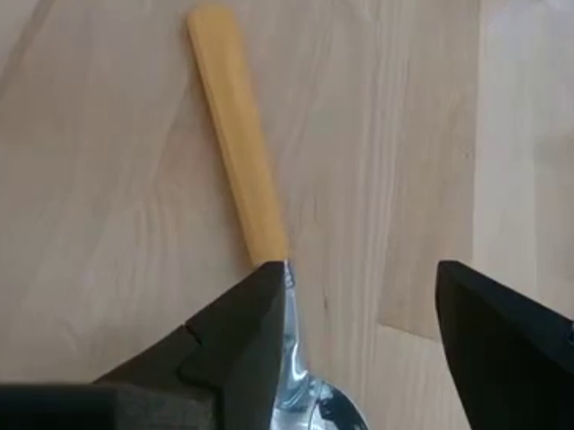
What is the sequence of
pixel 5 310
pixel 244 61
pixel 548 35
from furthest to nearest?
pixel 548 35 → pixel 244 61 → pixel 5 310

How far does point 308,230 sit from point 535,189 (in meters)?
0.148

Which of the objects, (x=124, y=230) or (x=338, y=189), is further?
(x=338, y=189)

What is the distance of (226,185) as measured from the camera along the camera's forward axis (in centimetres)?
16.9

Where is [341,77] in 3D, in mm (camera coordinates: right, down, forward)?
(23, -58, 210)

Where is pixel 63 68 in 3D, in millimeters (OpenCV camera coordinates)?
(-67, -44, 152)

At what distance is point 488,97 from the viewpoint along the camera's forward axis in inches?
10.31

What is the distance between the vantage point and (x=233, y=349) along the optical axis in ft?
0.224

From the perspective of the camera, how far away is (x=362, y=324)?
0.182 m

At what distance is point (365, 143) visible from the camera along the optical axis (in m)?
0.207

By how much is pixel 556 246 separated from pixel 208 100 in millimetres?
194

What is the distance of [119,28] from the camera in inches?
6.51

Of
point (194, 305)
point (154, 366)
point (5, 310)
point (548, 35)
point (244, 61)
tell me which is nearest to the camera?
point (154, 366)

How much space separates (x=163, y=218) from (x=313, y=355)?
66mm

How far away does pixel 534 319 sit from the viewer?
75 mm

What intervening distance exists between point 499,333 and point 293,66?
14.7cm

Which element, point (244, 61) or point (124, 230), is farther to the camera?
point (244, 61)

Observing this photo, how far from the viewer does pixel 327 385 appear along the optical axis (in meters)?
0.162

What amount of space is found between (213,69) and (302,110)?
39 mm

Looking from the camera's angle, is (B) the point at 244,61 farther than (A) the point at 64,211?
Yes

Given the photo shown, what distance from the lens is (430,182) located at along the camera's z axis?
8.70 inches

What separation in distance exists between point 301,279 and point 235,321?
3.90 inches

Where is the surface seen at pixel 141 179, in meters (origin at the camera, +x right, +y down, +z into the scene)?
(-0.044, -0.011, 0.156)
